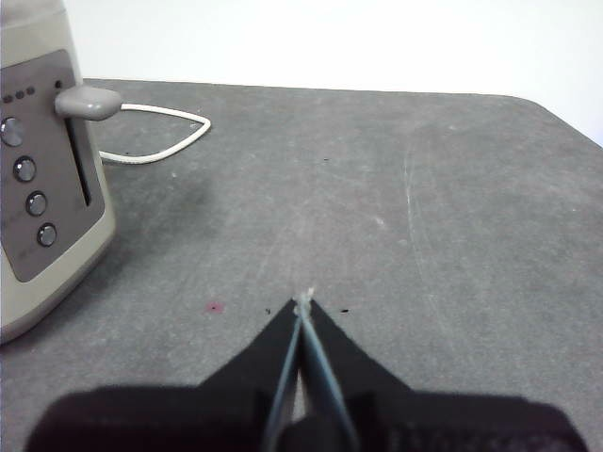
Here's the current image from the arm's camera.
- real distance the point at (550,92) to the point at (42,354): 78.7 centimetres.
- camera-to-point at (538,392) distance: 24.5 centimetres.
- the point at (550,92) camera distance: 71.5 centimetres.
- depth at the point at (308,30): 66.6 centimetres.
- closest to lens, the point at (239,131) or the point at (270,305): The point at (270,305).
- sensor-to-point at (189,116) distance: 57.5 centimetres.
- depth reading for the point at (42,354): 24.9 centimetres.
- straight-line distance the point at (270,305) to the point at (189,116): 37.2 centimetres.
